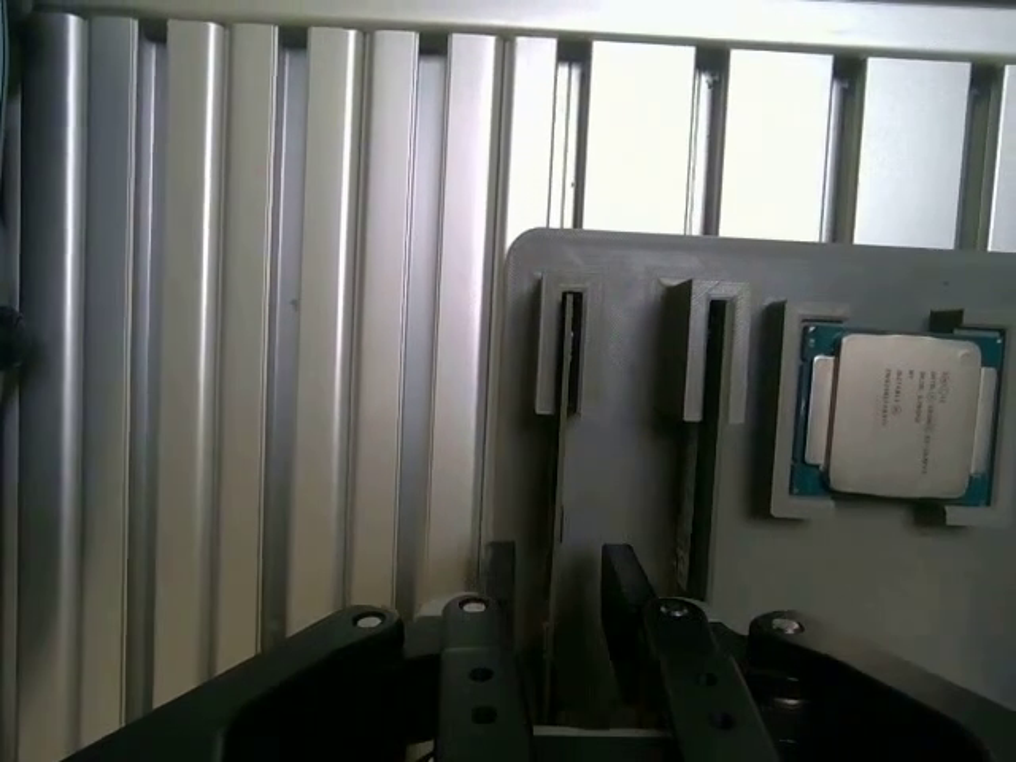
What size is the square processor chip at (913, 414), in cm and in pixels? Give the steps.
Physical size ≈ 5.1 cm
Edges: (799, 407), (992, 420)
Size in the image = √((992 − 799)² + (420 − 407)²) = 193 px
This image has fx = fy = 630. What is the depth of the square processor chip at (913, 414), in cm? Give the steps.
Distance = focal length × physical size / size in the image = 630 × 5.1 / 193 = 16.6 cm
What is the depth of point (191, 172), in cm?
18.2
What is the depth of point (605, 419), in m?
0.177
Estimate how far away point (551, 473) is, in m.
0.177
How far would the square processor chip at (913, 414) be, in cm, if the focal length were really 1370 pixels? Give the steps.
Distance = focal length × physical size / size in the image = 1370 × 5.1 / 193 = 36.2 cm
